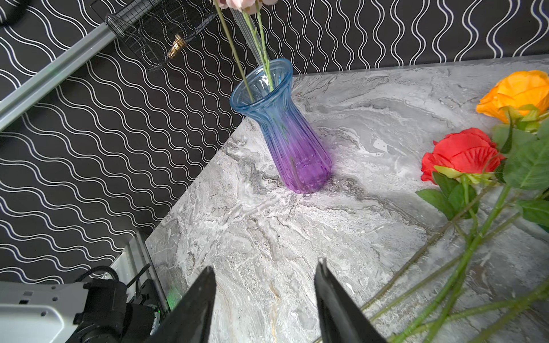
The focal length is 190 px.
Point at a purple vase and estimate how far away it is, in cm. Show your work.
Position in the image: (302, 160)
Edges: (254, 69), (305, 192)
Span in the image = sqrt((305 - 254)^2 + (192 - 69)^2) = 133 px
Actual span ≈ 22.0 cm
Distance = focal length * actual span / span in the image = 190 * 22.0 / 133 = 31.4 cm
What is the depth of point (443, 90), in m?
0.371
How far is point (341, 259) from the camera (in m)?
0.294
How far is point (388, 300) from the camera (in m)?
0.244
